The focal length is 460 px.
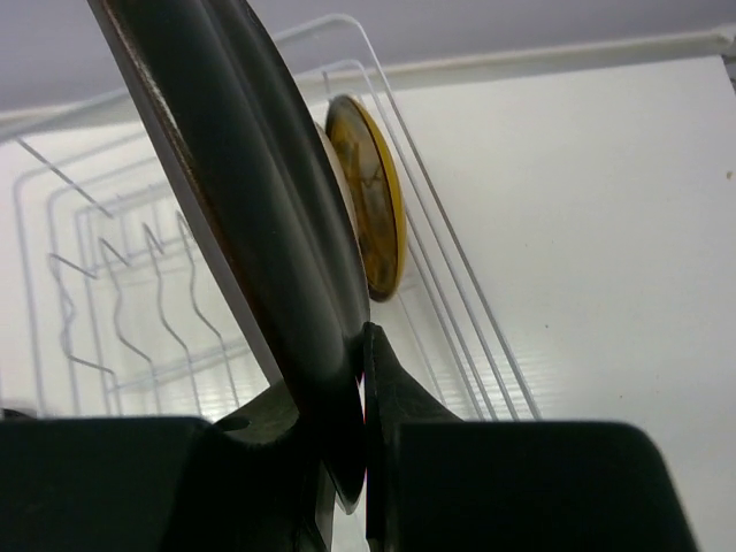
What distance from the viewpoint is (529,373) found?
1.193ft

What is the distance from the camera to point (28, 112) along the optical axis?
0.481 m

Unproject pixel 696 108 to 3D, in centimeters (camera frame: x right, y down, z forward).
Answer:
(31.0, -16.2, 42.6)

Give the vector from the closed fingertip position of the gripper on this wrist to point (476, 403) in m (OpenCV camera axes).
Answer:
(0.089, 0.079, 0.209)

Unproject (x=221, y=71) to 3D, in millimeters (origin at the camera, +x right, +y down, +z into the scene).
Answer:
(-24, -34, 74)

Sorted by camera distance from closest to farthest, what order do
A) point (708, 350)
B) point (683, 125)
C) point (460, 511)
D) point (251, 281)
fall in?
1. point (460, 511)
2. point (251, 281)
3. point (708, 350)
4. point (683, 125)

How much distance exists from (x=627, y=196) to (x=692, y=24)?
0.207 metres

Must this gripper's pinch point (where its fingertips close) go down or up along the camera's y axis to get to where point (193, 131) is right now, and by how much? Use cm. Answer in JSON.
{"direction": "up", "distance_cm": 4.1}

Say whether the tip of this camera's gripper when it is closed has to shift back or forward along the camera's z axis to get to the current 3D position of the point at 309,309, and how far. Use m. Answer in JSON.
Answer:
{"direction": "back", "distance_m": 0.062}

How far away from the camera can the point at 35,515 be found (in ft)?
0.100

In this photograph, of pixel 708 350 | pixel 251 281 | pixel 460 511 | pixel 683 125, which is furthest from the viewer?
pixel 683 125

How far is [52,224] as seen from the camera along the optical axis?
1.419 feet

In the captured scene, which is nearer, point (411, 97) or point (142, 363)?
point (142, 363)

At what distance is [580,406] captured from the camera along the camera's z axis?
1.159 ft

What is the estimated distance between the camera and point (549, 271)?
387 millimetres

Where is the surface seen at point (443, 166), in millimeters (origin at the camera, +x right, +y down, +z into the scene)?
(68, -106, 425)

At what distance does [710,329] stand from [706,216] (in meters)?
0.101

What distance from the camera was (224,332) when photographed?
38.9 cm

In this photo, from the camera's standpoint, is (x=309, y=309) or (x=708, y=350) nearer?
(x=309, y=309)

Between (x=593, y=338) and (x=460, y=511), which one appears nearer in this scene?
(x=460, y=511)

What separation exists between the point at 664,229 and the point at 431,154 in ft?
0.704

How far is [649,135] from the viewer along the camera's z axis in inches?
16.56

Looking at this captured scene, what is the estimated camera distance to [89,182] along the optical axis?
445mm

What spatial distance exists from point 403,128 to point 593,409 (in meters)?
0.297

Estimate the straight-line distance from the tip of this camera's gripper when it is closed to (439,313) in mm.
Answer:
242

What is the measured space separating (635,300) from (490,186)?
156mm

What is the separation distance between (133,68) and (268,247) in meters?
0.033
